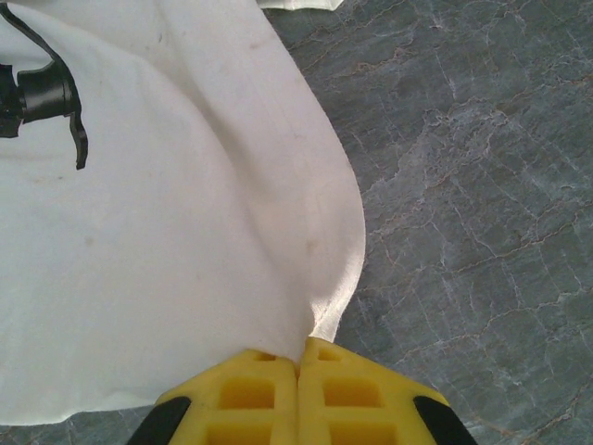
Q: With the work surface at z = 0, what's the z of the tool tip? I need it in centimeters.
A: The tips are 11.2 centimetres up.
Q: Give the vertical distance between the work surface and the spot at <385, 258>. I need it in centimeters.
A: It's 0.0 centimetres up.
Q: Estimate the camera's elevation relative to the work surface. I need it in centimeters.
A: It's 20.8 centimetres up.
